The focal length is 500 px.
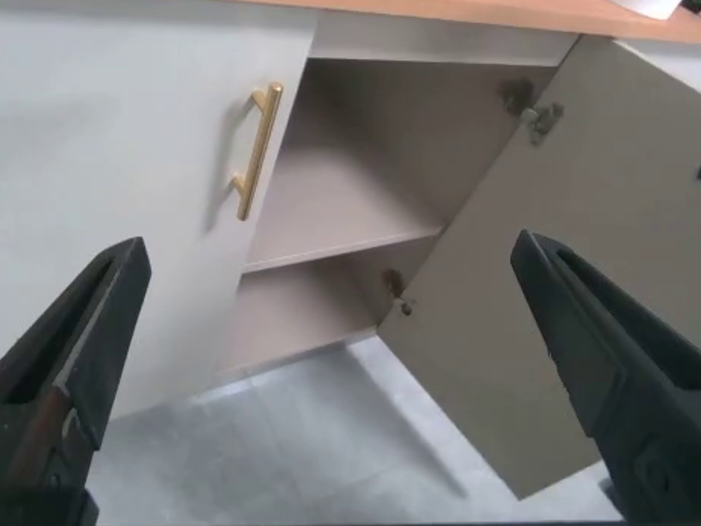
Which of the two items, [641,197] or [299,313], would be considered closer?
[641,197]

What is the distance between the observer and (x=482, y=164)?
2.654 ft

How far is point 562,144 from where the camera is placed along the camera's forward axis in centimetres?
68.9

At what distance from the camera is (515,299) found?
80.1cm

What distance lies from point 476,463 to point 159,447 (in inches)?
26.10

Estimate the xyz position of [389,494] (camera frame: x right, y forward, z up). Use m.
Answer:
(0.074, 0.960, -0.452)

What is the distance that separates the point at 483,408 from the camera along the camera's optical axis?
3.055ft

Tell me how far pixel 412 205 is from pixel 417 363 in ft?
1.090

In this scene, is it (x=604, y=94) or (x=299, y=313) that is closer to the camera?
(x=604, y=94)

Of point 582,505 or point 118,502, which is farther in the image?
point 582,505

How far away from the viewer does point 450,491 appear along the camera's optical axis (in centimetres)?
101.2

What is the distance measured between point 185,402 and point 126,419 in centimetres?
11.3

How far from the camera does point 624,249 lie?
0.669 m

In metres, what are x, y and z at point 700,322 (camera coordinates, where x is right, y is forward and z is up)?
(0.414, 0.628, -0.071)

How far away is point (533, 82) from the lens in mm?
712

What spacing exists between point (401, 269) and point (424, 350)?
168 mm

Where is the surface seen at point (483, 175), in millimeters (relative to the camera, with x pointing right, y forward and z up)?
(208, 810, 138)

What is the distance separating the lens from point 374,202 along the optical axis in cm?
86.2

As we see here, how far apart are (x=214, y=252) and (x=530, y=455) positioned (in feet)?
2.195

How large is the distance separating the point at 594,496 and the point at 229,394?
0.828 meters

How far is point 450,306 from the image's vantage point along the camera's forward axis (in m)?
0.916
